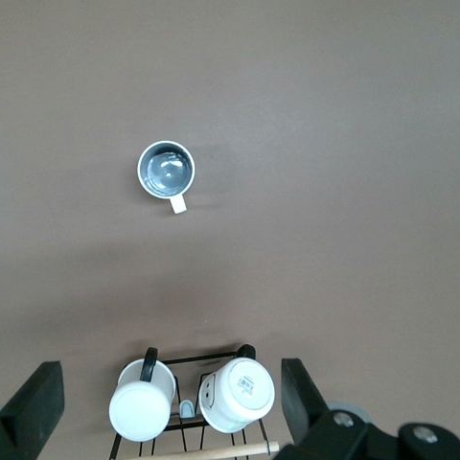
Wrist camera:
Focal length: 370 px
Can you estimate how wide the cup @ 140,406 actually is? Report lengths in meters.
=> I'd put it at 0.081m.
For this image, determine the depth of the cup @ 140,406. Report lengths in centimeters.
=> 51.5cm, roughly.
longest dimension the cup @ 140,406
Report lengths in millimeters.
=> Probably 116mm.
